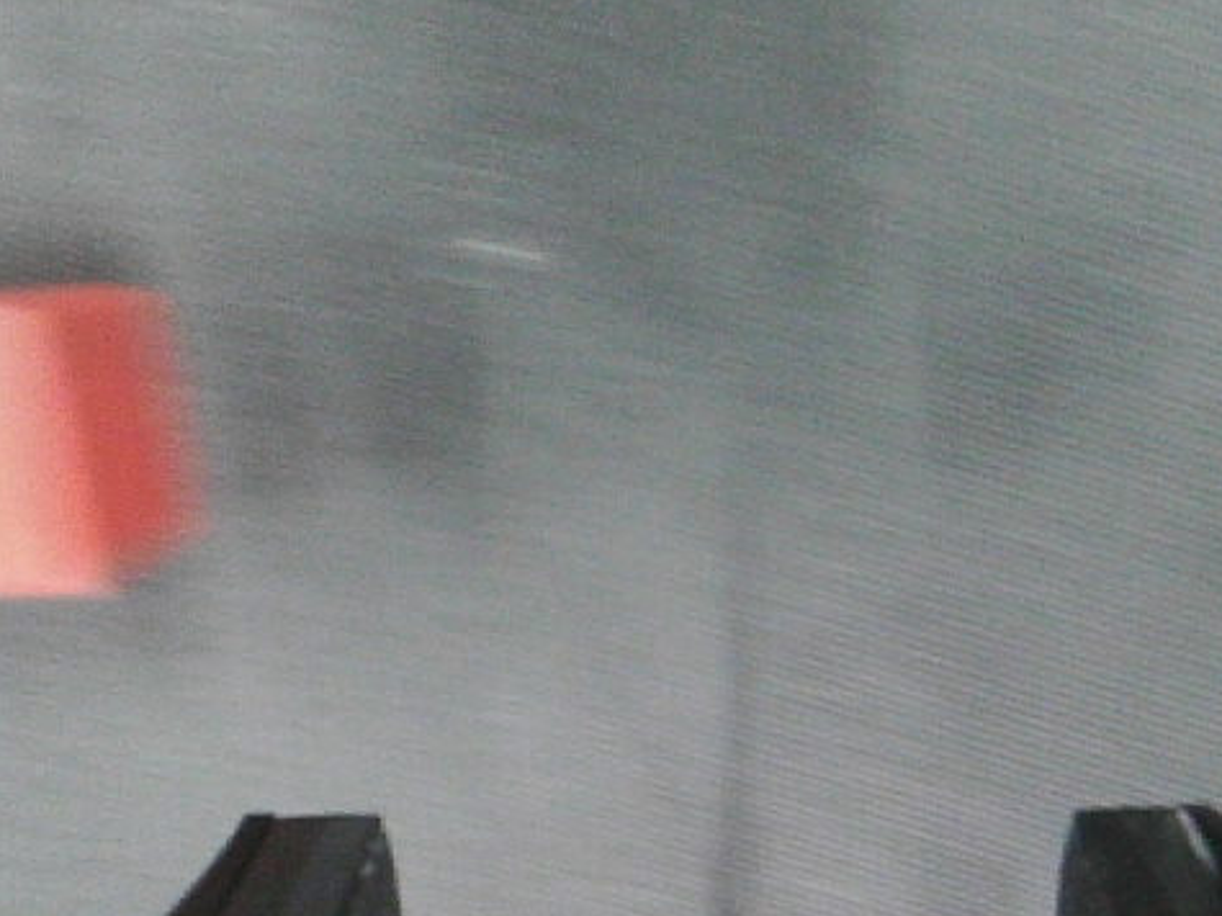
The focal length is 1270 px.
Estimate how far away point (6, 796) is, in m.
0.20
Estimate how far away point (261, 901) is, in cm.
9.8
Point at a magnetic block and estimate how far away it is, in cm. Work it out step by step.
Pixel: (34, 443)
Edge pixels: (36, 287), (44, 596)
Size in pixels = √((44 − 36)² + (596 − 287)²) = 309 px
True size ≈ 3.6 cm
Distance = focal length × true size / size in pixels = 1270 × 3.6 / 309 = 14.8 cm
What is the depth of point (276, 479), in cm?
18.6
